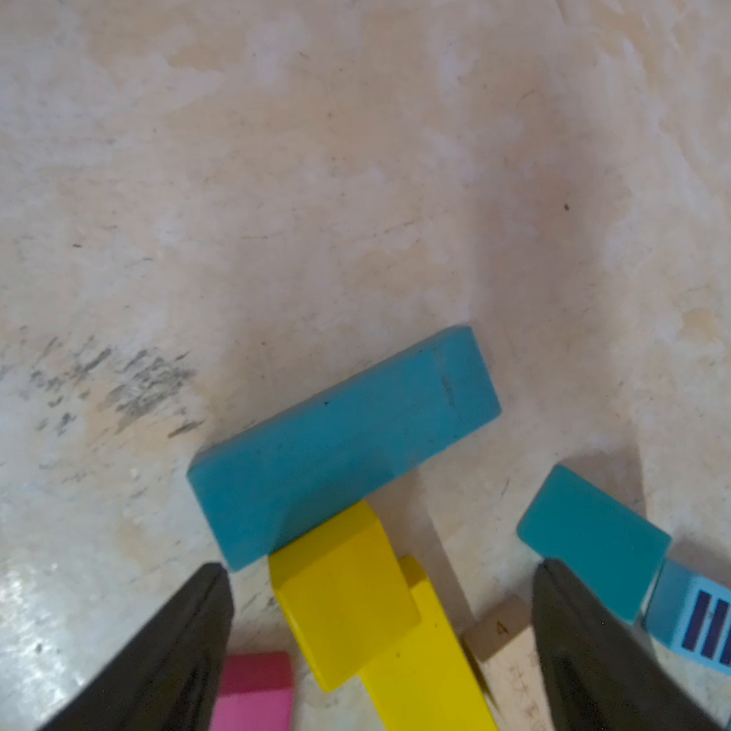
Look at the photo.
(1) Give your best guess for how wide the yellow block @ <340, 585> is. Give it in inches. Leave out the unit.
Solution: 1.2
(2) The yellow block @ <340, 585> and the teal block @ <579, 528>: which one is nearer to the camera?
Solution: yellow block
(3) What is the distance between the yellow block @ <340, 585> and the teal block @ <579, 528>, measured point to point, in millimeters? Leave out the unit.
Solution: 89
